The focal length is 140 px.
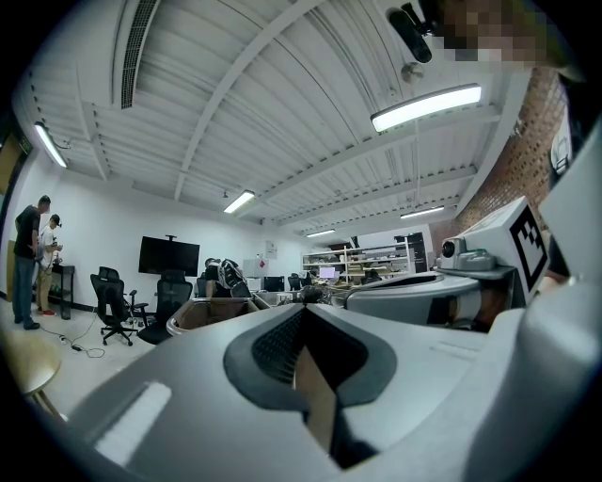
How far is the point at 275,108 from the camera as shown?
1495 millimetres

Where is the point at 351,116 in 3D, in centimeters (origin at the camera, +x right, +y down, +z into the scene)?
(65.6, -156.3, 166.2)

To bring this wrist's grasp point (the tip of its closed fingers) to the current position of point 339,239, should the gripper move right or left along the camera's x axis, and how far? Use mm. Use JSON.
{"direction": "right", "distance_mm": 1289}

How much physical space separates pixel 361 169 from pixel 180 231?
444.7 cm

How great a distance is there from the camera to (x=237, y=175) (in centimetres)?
262.7

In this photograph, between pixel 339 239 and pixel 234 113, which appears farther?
pixel 339 239

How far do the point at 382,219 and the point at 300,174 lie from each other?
3288mm

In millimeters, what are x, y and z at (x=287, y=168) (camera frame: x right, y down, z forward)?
(-341, -1104, 2604)

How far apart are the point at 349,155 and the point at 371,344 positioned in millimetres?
2589

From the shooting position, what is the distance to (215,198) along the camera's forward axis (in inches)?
128.95

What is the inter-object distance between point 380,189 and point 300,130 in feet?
8.396

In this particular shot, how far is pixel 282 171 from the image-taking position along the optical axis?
266.8 centimetres

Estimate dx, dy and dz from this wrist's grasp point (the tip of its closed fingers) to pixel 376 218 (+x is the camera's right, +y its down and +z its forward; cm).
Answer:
(242.4, -30.6, 439.9)

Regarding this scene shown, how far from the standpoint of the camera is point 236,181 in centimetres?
278.9

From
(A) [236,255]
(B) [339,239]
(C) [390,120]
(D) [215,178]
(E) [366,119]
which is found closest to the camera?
(C) [390,120]

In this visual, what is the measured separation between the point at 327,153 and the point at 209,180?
8.174 ft

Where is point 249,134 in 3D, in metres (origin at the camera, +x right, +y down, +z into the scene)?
(-0.825, -1.373, 1.815)

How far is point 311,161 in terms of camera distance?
245.5cm

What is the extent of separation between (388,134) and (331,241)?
4102 mm

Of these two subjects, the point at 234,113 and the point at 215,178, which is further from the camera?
the point at 215,178

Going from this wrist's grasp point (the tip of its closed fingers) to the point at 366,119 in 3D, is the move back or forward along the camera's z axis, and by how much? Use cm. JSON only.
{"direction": "forward", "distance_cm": 157.6}

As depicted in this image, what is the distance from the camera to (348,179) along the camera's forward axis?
115.22 inches

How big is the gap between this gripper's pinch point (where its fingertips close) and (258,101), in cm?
211.5

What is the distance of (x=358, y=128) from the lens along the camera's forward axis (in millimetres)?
1854

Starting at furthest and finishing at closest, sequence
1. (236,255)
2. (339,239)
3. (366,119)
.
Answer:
(339,239) > (236,255) > (366,119)

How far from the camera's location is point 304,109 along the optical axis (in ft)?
5.050
